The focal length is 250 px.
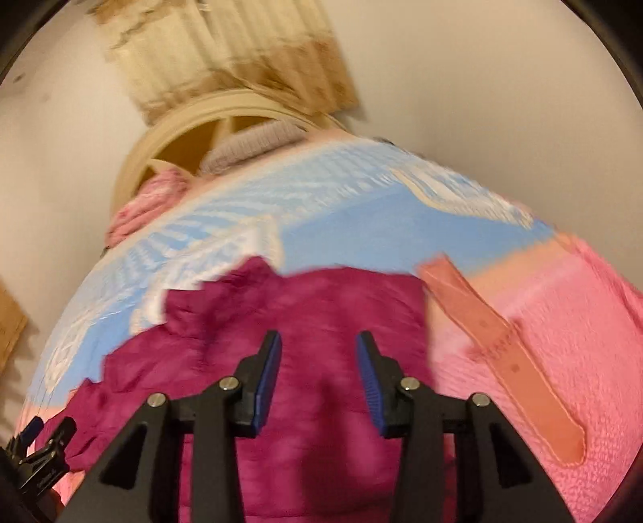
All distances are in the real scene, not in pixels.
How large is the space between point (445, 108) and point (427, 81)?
225mm

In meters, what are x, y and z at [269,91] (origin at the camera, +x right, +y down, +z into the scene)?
(-0.284, -1.142, 1.200)

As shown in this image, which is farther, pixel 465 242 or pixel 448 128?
pixel 448 128

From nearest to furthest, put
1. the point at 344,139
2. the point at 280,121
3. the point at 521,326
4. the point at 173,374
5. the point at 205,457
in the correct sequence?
1. the point at 205,457
2. the point at 521,326
3. the point at 173,374
4. the point at 344,139
5. the point at 280,121

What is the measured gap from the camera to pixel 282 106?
1.28 meters

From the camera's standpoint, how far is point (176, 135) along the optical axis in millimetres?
1221

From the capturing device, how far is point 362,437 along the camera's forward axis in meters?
0.14

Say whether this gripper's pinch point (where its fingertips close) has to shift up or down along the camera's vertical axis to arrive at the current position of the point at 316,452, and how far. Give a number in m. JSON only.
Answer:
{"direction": "down", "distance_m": 0.090}

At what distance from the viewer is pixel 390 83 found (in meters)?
1.27

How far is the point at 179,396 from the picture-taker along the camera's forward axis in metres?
0.21

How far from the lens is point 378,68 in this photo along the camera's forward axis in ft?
3.93

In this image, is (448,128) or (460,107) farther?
(448,128)

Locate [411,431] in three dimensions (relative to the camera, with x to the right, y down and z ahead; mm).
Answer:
(26, 41, 52)

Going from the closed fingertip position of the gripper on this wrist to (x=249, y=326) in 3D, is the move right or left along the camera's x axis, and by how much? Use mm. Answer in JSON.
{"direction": "left", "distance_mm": 75}

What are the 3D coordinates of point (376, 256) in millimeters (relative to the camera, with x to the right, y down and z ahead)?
(80, -24, 315)

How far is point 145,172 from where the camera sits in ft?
4.27

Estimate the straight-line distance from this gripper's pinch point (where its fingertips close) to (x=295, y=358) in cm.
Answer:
9.7

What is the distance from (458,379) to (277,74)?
1694mm

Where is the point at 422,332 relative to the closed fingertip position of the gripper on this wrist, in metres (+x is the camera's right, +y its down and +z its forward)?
(0.087, 0.010, 0.055)

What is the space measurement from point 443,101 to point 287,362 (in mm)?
1652

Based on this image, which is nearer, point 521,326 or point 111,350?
point 521,326

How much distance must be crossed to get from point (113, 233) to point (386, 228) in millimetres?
1471

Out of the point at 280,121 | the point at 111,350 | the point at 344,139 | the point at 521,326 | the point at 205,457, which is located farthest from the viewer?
the point at 280,121

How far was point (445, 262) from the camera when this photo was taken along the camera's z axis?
0.871 ft

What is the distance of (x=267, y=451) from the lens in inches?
6.01

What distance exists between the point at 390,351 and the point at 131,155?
1893mm

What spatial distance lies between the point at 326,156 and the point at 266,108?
2.871ft
